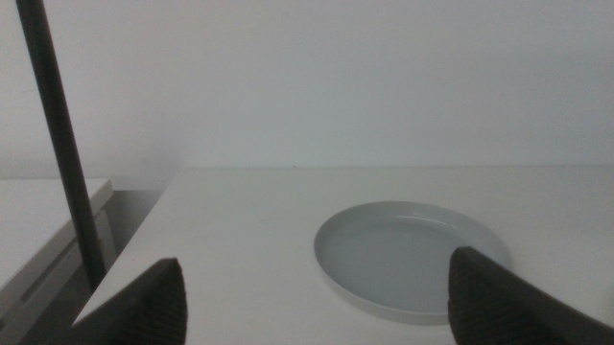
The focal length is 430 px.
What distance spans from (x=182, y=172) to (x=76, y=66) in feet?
0.66

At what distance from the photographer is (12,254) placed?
17.24 inches

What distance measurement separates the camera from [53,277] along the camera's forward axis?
461 millimetres

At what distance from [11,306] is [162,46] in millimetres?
351

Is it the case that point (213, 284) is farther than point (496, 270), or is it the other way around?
point (213, 284)

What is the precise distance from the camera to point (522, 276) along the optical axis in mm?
393

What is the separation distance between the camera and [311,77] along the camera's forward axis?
585 millimetres

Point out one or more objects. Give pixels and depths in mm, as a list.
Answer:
- dark pole (59,144): 390 mm

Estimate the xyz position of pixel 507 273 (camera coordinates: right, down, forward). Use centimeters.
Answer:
(4.5, 2.3, 10.0)

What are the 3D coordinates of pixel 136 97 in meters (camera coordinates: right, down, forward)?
(-0.245, -0.108, 0.609)

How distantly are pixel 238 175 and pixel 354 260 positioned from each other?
0.27 m

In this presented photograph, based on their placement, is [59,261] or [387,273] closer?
[387,273]

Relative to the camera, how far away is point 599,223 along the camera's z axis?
472 mm

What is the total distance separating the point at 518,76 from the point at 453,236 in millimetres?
258

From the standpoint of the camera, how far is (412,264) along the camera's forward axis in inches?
16.34

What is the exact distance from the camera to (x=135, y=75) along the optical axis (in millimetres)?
595

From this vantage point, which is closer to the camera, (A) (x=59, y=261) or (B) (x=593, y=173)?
(A) (x=59, y=261)

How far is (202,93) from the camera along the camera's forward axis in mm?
602
